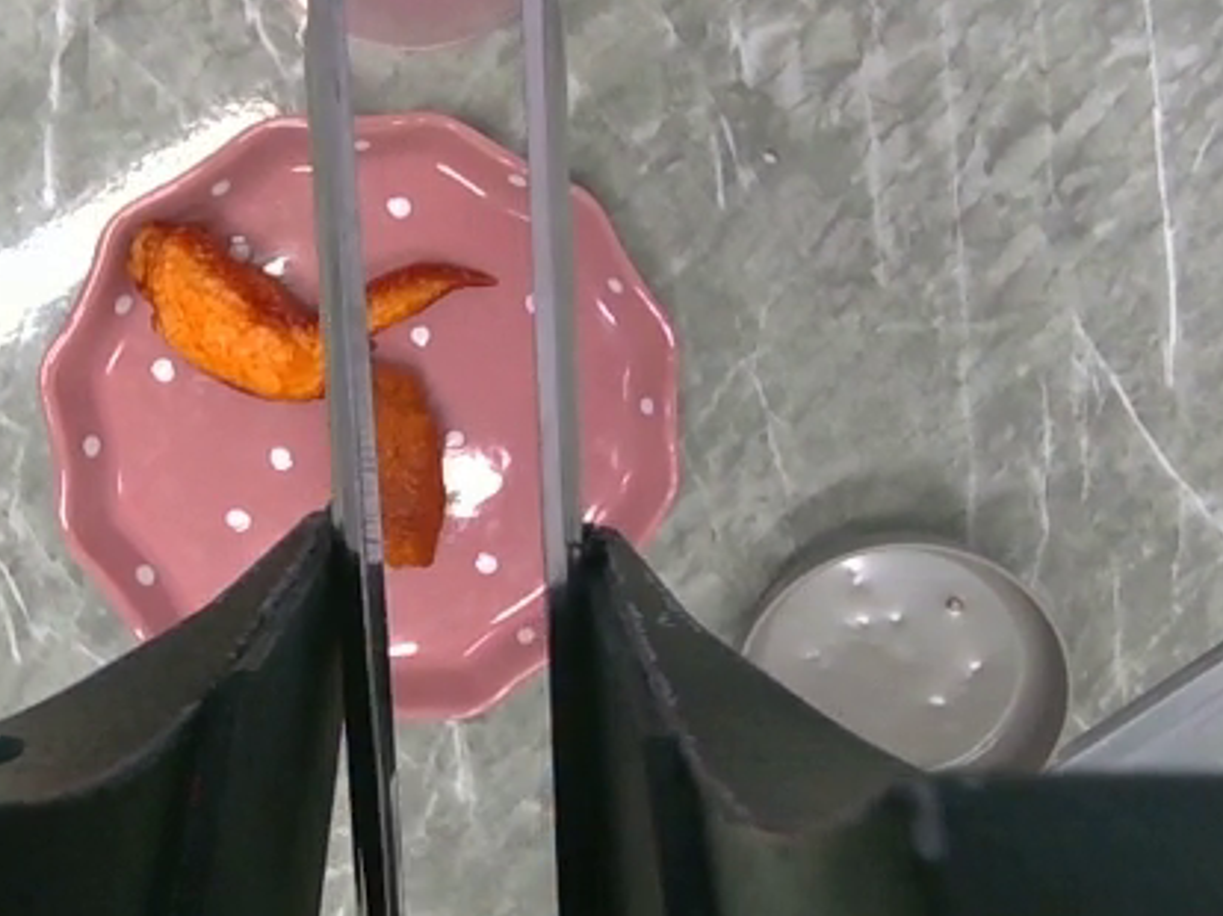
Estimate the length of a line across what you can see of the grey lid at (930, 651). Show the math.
Real span ≈ 10.5 cm
Edges: (783, 578), (1063, 718)
Span in pixels = √((1063 − 783)² + (718 − 578)²) = 313 px
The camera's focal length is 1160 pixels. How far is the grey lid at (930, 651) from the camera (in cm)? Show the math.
Depth = focal length × real span ÷ span in pixels = 1160 × 10.5 ÷ 313 = 38.9 cm
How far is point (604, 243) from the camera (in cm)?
35.8
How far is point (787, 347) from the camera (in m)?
0.40
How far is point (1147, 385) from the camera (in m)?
0.42
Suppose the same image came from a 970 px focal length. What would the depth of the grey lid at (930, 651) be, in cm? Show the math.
Depth = focal length × real span ÷ span in pixels = 970 × 10.5 ÷ 313 = 32.5 cm
